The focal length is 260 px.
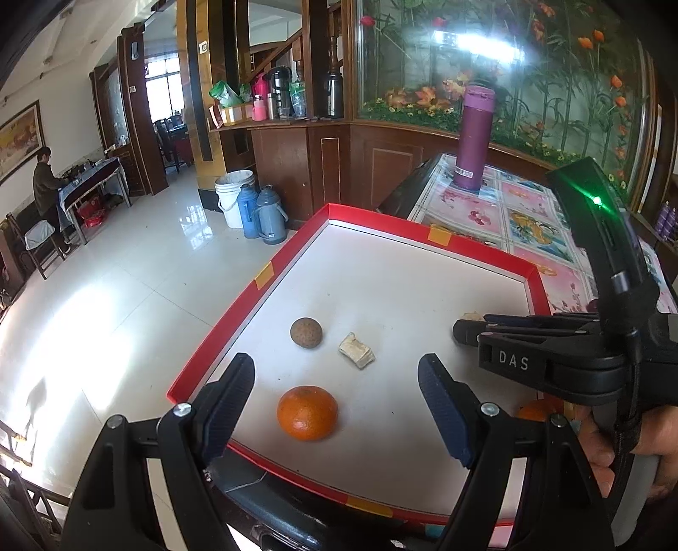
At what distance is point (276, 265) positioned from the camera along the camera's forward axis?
22.6 cm

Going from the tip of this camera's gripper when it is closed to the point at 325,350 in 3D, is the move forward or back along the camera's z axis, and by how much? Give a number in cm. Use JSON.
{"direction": "forward", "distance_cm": 5.8}

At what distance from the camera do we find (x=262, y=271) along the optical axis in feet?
0.685

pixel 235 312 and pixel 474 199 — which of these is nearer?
pixel 235 312

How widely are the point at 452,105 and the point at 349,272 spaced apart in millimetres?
1314

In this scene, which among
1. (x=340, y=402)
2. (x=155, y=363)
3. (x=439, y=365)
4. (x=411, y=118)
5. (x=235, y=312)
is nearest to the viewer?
(x=439, y=365)

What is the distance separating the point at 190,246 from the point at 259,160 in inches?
31.26

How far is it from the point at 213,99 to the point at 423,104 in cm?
137.4

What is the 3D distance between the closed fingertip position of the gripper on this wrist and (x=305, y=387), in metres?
0.032

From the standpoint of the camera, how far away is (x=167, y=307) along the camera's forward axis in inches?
49.49

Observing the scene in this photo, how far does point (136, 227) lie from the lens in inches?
79.27

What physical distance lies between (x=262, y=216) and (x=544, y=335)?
62.65 inches

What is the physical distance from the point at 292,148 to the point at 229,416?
59.97 inches

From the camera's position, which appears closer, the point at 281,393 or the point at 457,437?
the point at 457,437

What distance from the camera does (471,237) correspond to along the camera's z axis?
0.329 metres

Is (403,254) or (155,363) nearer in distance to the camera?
(403,254)

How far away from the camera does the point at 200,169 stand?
184.7 centimetres

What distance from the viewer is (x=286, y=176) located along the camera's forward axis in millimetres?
1485

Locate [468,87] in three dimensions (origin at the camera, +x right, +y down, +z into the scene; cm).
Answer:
(24.9, -37.7, 34.0)

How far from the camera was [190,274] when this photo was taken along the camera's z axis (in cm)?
146.0

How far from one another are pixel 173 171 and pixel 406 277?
443.3 cm

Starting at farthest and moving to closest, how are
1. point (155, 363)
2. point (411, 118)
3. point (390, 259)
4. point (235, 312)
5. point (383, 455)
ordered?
point (411, 118) → point (155, 363) → point (390, 259) → point (235, 312) → point (383, 455)

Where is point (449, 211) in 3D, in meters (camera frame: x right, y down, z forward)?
(0.182, -0.120, 0.380)

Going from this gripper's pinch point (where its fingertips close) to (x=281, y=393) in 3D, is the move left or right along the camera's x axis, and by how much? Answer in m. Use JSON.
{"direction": "left", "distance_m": 0.037}

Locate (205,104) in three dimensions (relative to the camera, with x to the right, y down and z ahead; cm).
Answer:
(-94.2, -130.8, 136.9)

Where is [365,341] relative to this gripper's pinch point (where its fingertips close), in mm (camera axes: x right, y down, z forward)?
(22, 7, 65)

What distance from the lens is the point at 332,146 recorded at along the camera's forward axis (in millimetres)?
1326
